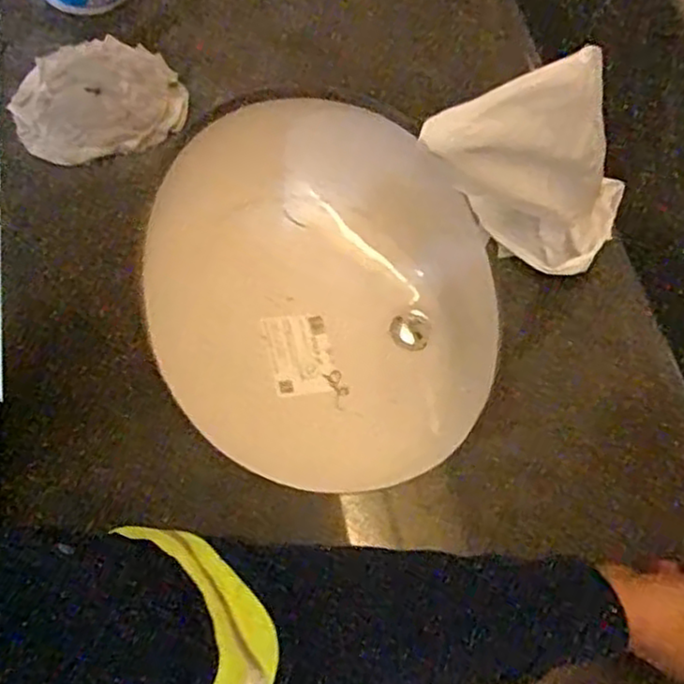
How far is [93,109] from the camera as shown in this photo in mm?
741

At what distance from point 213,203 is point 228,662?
64.8 centimetres

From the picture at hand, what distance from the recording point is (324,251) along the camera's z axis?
0.88 m

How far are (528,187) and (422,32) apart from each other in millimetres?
347

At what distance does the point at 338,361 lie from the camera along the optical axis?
84.6cm

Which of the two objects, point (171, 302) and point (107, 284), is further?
point (171, 302)

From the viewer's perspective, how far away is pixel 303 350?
0.84 metres

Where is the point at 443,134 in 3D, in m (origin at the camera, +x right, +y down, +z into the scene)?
(0.078, -0.159, 0.548)

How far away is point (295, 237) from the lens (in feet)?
2.88

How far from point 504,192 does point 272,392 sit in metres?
0.35

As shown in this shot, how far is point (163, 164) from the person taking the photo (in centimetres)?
73.4

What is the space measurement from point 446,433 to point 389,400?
7.6cm

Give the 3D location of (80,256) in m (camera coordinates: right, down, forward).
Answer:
(-0.249, -0.082, 0.681)

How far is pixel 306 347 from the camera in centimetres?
84.2

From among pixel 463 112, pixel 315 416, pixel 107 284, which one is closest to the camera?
pixel 463 112

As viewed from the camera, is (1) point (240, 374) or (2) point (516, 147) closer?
(2) point (516, 147)

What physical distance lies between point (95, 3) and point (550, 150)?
54.8 cm

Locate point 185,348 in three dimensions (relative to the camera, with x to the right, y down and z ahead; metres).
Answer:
(-0.178, 0.007, 0.817)

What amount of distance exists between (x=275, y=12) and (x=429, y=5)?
18.1 cm

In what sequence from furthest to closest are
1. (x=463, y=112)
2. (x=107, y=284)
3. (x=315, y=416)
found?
(x=315, y=416)
(x=107, y=284)
(x=463, y=112)

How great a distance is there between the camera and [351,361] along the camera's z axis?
0.85 metres

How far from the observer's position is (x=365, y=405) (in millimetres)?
826

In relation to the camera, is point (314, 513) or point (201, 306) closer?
point (314, 513)
